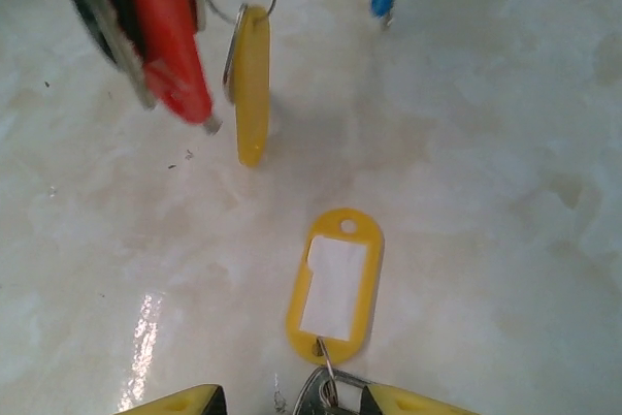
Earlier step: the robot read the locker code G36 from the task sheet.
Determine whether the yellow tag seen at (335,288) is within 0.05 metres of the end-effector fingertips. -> Yes
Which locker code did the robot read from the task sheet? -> The robot read locker code G36.
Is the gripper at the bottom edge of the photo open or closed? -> The gripper is open, with a gap between its two fingers.
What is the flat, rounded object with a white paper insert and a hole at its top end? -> It is a plastic key tag.
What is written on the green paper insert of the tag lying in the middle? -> The insert is white, and no writing is visible.
